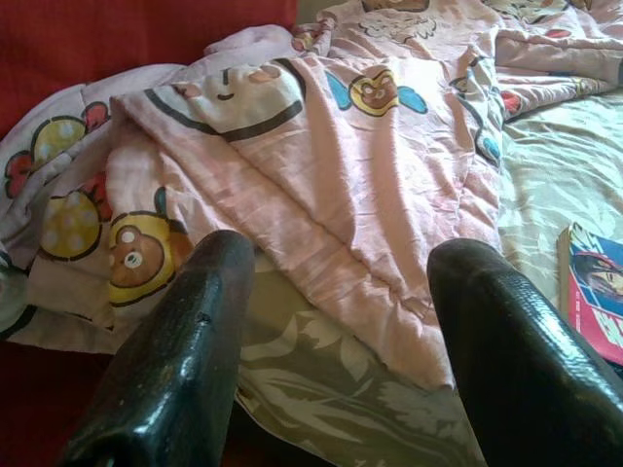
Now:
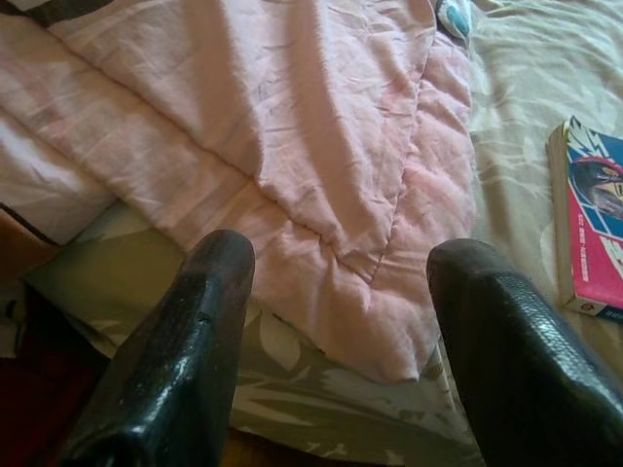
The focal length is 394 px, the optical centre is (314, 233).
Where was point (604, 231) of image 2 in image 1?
[596, 304]
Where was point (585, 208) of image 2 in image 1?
[582, 287]
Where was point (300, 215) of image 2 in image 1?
[377, 271]
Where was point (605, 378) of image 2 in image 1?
on the gripper
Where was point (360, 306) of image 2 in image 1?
[415, 333]
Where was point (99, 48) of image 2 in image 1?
[261, 156]
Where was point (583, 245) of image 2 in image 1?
[578, 313]
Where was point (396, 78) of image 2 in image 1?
[445, 185]
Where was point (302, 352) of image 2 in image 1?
[369, 366]
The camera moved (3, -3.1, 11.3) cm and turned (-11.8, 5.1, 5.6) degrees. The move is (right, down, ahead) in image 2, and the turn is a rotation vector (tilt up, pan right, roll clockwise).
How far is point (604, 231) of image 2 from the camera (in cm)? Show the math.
In image 1: (596, 304)
Lens distortion: small
Corrected for the turn = (596, 304) rotated by (11.8, -5.1, -5.6) degrees = (545, 196)
Disparity in x = 545 - 604 = -59 px
Pixels from centre = 545 - 314 = 231 px
Depth = (focal length * move right - pixels from centre * move ahead) / disparity = (394 * 3 - 231 * 11.3) / (-59) = (1182 - 2610.3) / (-59) = -1428.3 / (-59) = 24.2 cm
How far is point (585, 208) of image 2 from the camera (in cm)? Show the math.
In image 1: (582, 287)
Lens distortion: small
Corrected for the turn = (582, 287) rotated by (11.8, -5.1, -5.6) degrees = (533, 182)
Disparity in x = 533 - 585 = -52 px
Pixels from centre = 533 - 314 = 219 px
Depth = (focal length * move right - pixels from centre * move ahead) / disparity = (394 * 3 - 219 * 11.3) / (-52) = (1182 - 2474.7) / (-52) = -1292.7 / (-52) = 24.9 cm
